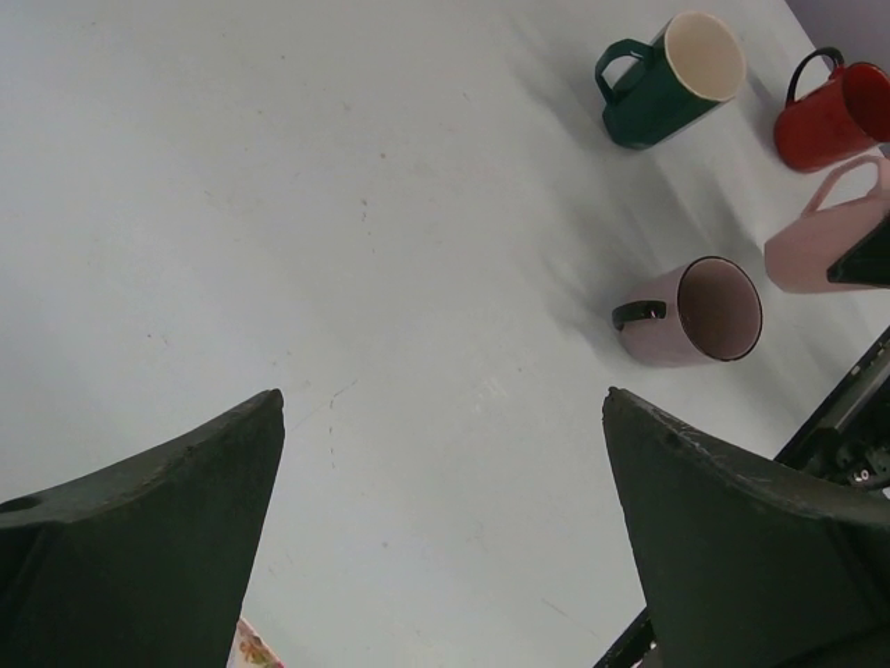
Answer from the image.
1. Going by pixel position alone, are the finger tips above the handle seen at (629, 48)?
no
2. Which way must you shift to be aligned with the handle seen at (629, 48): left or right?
right
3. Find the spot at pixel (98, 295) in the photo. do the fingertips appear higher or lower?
lower
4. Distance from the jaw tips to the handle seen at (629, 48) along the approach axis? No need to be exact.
0.39 m
